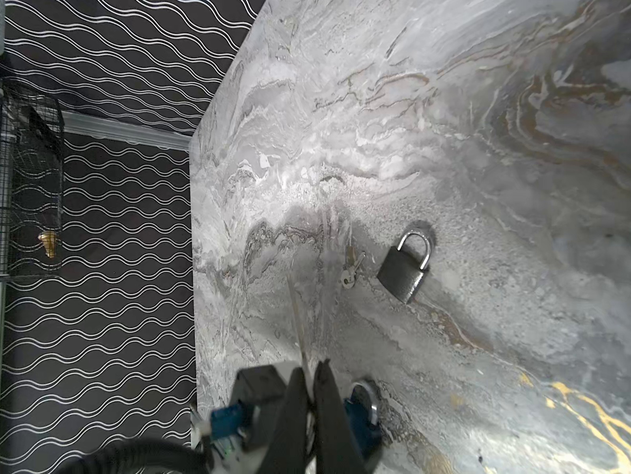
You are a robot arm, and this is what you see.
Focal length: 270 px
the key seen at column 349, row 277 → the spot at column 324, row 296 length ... 1.8 inches.
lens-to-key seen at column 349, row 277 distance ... 10.0 inches.
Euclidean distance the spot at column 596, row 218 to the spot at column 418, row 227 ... 3.6 inches.
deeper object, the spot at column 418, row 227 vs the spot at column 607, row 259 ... The spot at column 418, row 227.
